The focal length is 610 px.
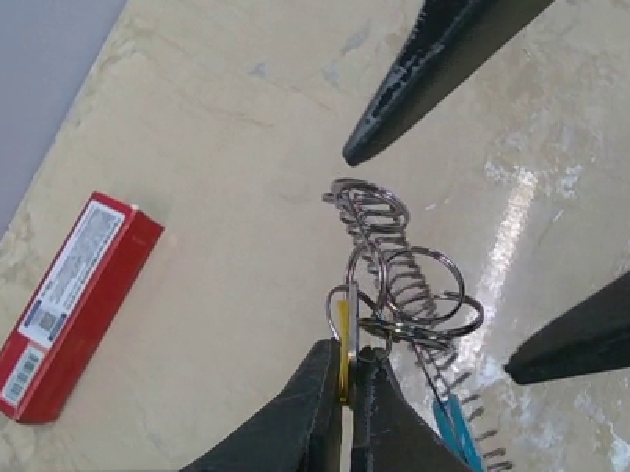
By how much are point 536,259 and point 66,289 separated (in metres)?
0.371

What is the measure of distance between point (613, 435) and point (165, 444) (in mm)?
334

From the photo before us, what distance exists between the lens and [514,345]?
43.0 centimetres

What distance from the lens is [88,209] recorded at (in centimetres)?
52.9

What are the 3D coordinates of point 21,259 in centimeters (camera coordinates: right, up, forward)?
(-26.7, -2.2, 58.8)

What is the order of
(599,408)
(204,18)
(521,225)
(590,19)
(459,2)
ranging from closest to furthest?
(459,2)
(599,408)
(521,225)
(590,19)
(204,18)

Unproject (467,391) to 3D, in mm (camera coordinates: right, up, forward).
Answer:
(110, -112, 430)

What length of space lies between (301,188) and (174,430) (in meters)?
0.219

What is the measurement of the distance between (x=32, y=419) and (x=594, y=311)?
481 mm

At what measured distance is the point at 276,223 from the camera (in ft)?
1.711

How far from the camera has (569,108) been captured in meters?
0.476

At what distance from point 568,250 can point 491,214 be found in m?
0.065

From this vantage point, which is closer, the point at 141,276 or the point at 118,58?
the point at 141,276

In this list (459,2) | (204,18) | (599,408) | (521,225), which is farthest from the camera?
(204,18)

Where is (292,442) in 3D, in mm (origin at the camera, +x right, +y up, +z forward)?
(-3, -29, 85)

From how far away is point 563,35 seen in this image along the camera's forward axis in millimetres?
499

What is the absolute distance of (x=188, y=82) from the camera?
599 millimetres

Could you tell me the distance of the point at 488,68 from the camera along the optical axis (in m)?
0.509

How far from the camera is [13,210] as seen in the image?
0.608 meters

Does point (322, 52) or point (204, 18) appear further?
point (204, 18)

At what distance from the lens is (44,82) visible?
603 millimetres

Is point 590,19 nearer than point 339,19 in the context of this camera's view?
Yes

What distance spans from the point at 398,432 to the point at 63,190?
0.572 metres
